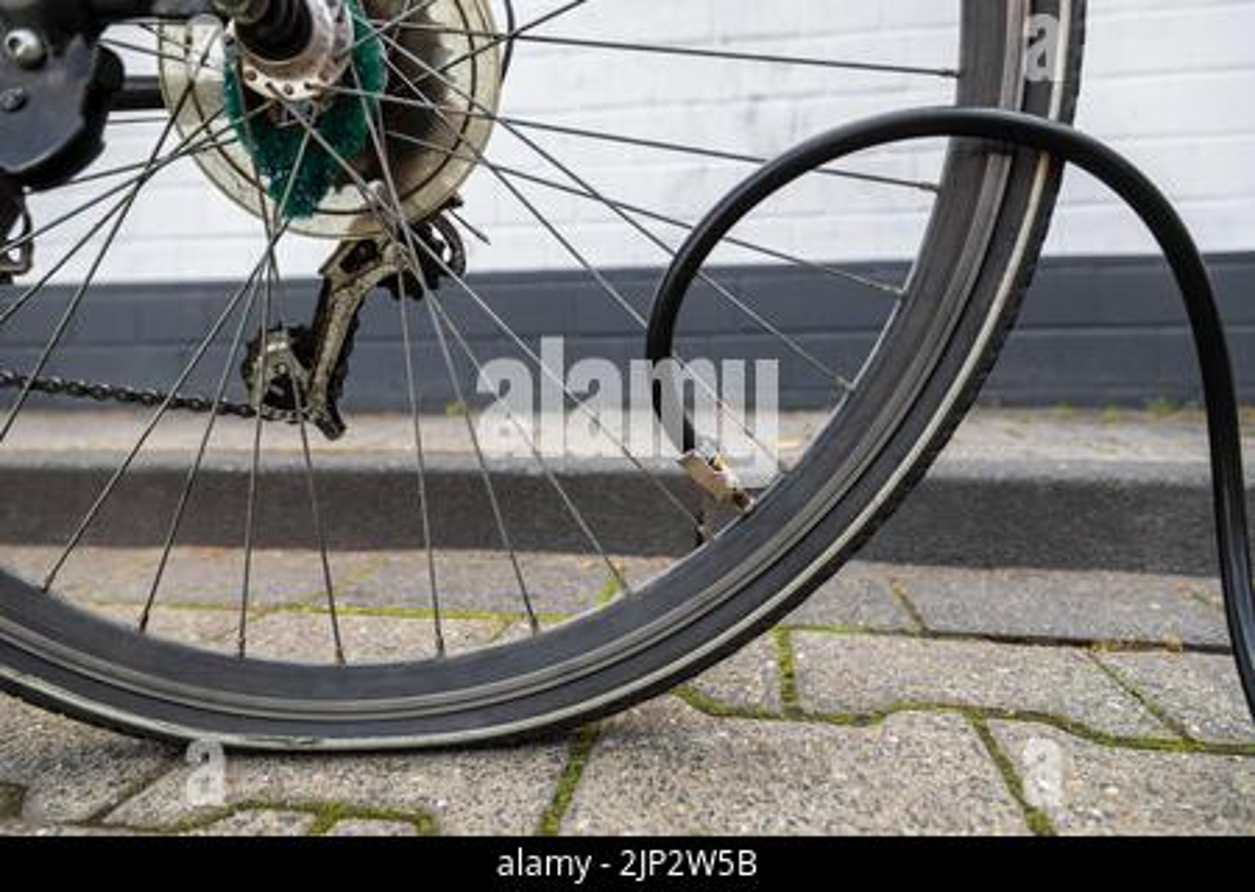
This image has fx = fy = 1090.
* **camera depth of the rear derailleur:** 500 mm.
* **the surface at (386, 759) depth value:** 473 mm.
* **camera range to the spoke at pixel (637, 143):** 490 mm.
* **the paving stone at pixel (787, 776) distance from viewpoint:** 459 mm.
* **sensor-to-surface at (327, 327) distance:** 500 mm.
* **the surface at (653, 650) range from camera:** 453 mm.
